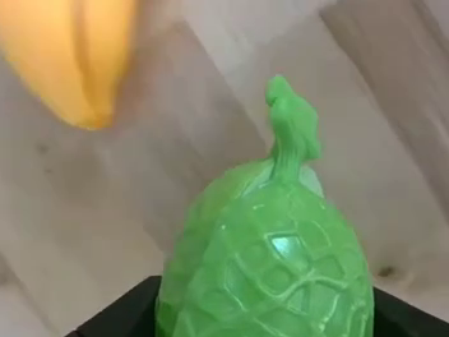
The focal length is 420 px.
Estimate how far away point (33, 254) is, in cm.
13.0
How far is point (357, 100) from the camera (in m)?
0.114
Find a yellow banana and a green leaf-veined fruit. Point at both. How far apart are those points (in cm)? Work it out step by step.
Yellow banana: at (61, 33), depth ≈ 8.8 cm
Green leaf-veined fruit: at (265, 305), depth ≈ 6.9 cm
Gap in the image plane ≈ 6.8 cm
Depth gap = 8.8 − 6.9 = 1.9 cm
Distance = √(gap in the image plane² + depth gap²) = √(6.8² + 1.9²) = 7.1 cm
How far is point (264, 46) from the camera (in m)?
0.114
